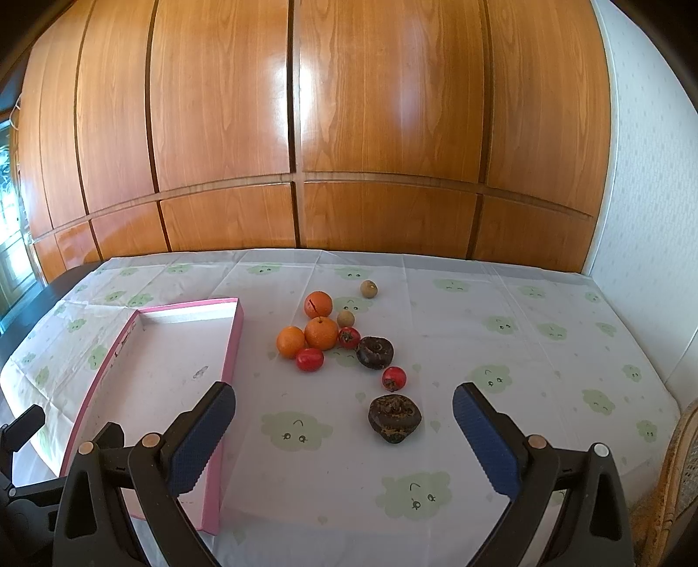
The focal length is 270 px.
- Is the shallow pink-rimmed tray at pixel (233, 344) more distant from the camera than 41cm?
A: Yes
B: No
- B
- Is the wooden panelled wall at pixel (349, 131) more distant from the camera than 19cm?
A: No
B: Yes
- B
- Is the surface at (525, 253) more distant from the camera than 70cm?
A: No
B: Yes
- A
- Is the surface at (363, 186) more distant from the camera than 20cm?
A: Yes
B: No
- A
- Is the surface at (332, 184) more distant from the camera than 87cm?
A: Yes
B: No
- B
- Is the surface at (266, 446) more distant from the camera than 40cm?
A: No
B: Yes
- A
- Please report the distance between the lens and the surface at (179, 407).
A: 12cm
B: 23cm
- B
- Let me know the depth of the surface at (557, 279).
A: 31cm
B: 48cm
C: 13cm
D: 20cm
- B
